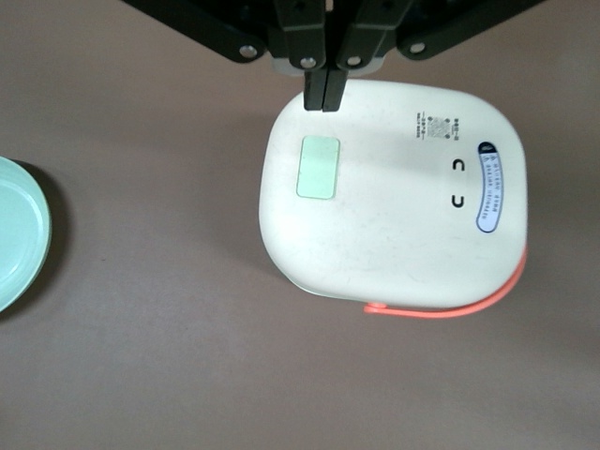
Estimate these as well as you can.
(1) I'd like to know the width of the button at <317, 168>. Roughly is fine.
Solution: 1 inch
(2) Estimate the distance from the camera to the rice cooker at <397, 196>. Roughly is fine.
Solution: 9 inches
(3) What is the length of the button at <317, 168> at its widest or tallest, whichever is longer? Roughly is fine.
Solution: 2 inches
